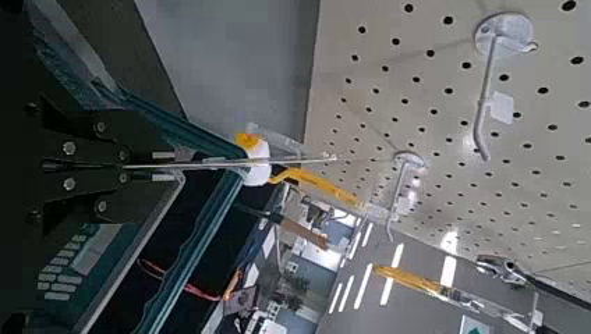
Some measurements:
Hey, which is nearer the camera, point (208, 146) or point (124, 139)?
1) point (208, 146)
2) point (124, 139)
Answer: 2)
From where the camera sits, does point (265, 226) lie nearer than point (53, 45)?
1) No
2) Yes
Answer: 1)
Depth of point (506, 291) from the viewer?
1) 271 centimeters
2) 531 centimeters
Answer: 1)
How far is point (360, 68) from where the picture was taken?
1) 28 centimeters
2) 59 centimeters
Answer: 1)
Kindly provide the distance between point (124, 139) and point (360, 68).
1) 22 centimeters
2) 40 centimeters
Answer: 1)
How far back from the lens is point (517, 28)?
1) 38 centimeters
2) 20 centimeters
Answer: 2)
